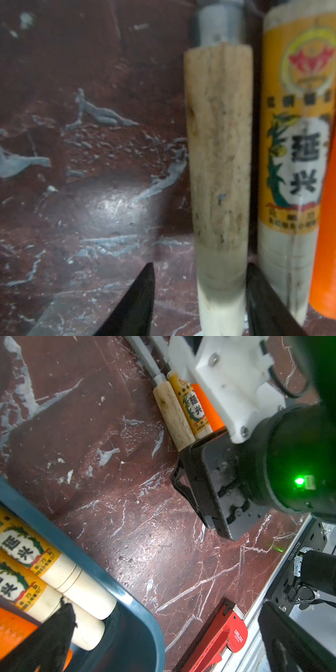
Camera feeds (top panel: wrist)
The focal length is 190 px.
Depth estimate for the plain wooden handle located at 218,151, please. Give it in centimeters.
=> 5.6 cm
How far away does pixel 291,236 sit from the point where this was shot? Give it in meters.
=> 0.064 m
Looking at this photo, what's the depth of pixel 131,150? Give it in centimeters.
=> 8.3 cm
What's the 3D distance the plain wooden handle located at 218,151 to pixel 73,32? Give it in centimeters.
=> 6.1 cm
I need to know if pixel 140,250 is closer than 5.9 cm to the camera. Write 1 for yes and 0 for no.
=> 0
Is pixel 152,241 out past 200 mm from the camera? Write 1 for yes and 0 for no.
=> 0
